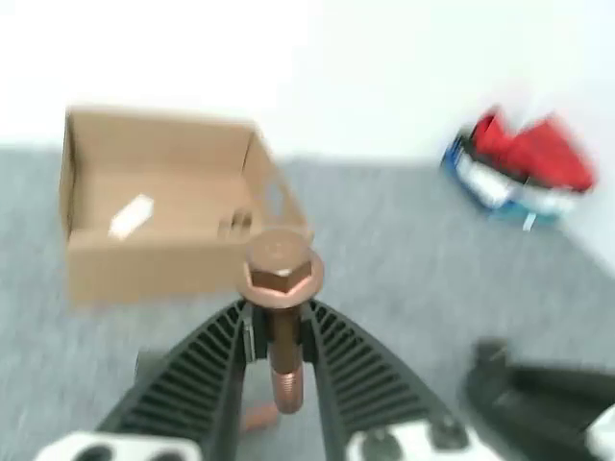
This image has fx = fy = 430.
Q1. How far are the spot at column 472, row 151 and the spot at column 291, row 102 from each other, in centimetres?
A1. Around 33.2 cm.

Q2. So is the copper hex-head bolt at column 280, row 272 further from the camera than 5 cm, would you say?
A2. Yes.

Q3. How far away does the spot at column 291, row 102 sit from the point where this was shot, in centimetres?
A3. Around 56.2 cm.

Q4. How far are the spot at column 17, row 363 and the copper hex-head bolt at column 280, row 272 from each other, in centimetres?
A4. Around 28.0 cm.

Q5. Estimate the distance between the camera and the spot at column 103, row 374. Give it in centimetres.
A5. Around 30.0 cm.

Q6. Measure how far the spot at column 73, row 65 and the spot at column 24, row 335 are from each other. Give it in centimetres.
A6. Around 27.3 cm.

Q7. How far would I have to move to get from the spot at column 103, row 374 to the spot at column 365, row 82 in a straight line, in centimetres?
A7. Around 47.2 cm.

